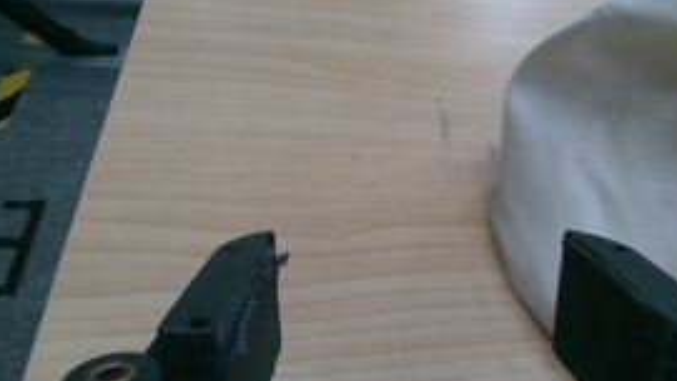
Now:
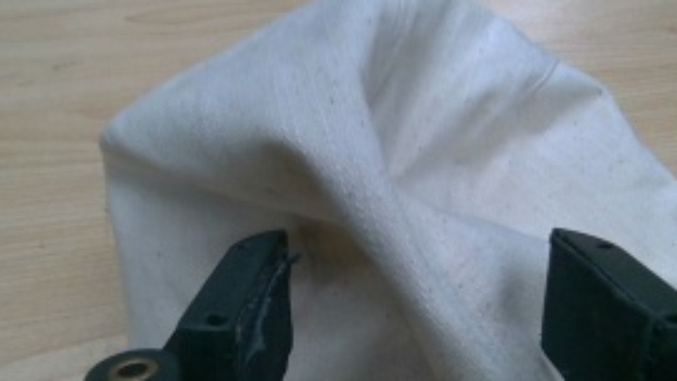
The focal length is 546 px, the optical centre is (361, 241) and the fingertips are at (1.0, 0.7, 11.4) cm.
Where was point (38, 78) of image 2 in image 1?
[371, 38]
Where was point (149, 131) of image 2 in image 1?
out of view
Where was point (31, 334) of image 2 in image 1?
[398, 210]
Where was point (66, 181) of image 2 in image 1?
[406, 110]
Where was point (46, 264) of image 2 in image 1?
[401, 163]
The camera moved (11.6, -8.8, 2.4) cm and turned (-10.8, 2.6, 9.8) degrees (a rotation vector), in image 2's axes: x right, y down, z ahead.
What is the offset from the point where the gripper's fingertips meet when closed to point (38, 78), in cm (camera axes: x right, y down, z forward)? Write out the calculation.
In image 1: (371, 38)
Lens distortion: small
With the camera's turn undone = (371, 38) rotated by (10.8, -2.6, -9.8) degrees = (299, -86)
Parallax in x = 299 - 38 = 261 px
Pixels from centre = 299 - 361 = -62 px
Depth = (focal length · move right - pixels from centre · move ahead) / parallax = (546 · 11.6 - (-62) · 2.4) / 261 = (6333.6 - (-148.8)) / 261 = 6482.4 / 261 = 24.8 cm
Right of the camera = (x - centre x) · depth / focal length = (38 - 361) · 24.8 / 546 = -14.7 cm
Down from the camera = (y - centre y) · depth / focal length = (78 - 241) · 24.8 / 546 = -7.4 cm
From the fingertips = (right, down, depth) - fingertips = (-14.7, -7.4, 24.8) - (1.0, 0.7, 11.4) = (-15.7, -8.1, 13.4) cm
Is that point where the fingertips would close? no
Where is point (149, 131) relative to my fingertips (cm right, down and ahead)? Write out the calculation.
In image 1: out of view, so can't triangulate
Estimated depth ≈ 10.1 cm
Right of the camera = (x - centre x) · depth / focal length = (149 - 361) · 10.1 / 546 = -3.9 cm
Down from the camera = (y - centre y) · depth / focal length = (131 - 241) · 10.1 / 546 = -2.0 cm
From the fingertips = (right, down, depth) - fingertips = (-3.9, -2.0, 10.1) - (1.0, 0.7, 11.4) = (-4.9, -2.7, -1.3) cm
Is that point where the fingertips would close? no
